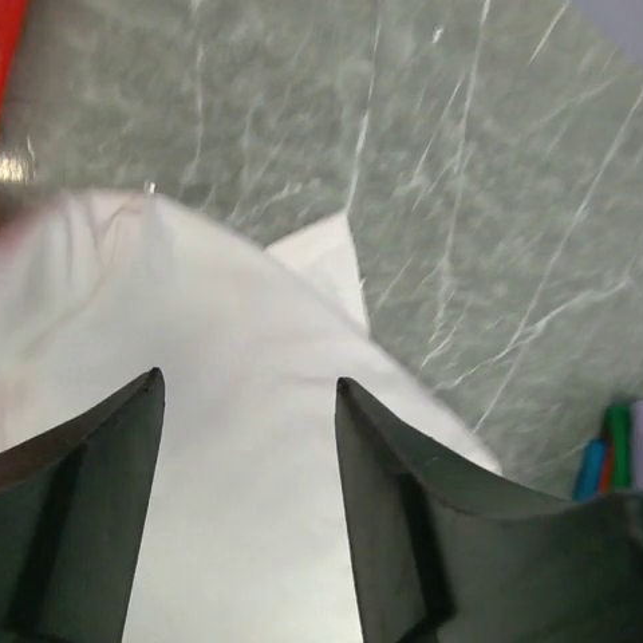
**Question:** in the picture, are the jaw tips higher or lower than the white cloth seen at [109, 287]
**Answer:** lower

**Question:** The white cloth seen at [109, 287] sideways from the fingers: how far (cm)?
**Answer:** left by 9.6 cm

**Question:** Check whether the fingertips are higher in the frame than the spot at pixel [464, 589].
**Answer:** yes

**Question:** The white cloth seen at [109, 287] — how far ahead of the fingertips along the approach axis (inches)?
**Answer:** around 5.6 in

